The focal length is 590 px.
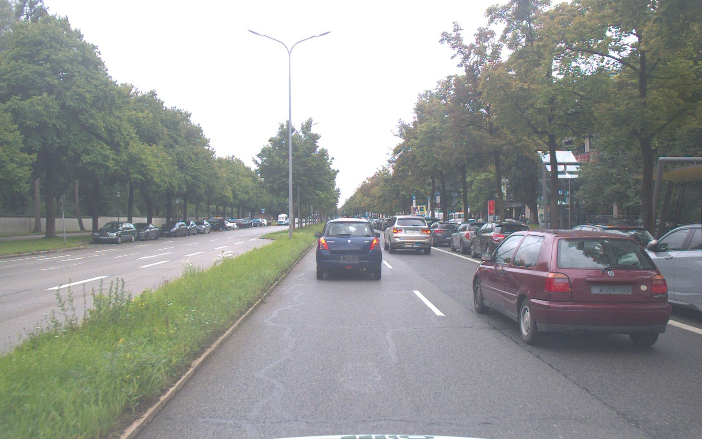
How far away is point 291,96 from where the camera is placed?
29.8m

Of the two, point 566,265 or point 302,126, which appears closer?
point 566,265

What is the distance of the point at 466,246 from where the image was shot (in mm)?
26593

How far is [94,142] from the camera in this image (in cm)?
3835

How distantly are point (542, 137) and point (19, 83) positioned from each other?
30732 mm

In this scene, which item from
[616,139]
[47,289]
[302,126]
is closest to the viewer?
[47,289]

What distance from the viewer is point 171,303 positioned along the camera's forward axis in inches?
294

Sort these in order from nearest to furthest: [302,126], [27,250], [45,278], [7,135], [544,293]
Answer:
[544,293] → [45,278] → [27,250] → [7,135] → [302,126]

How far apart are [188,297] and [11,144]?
29400mm

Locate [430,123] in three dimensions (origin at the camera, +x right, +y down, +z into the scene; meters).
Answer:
(4.94, -5.96, 39.75)

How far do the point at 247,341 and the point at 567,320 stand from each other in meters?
3.76

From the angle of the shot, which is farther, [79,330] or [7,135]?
[7,135]

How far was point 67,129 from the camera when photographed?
121ft

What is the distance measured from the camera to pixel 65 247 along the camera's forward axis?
110ft

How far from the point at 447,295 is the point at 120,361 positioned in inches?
319

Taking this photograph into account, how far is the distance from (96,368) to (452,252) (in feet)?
78.0

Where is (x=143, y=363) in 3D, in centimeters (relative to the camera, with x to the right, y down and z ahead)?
(-165, 108, 455)

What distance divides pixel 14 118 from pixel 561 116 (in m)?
30.5

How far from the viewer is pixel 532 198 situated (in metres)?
78.0

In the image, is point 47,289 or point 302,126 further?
point 302,126

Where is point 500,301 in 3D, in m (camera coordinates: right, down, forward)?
(2.14, 1.21, 8.78)

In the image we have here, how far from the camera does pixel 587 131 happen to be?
24.0 metres

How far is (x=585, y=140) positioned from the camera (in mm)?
25636
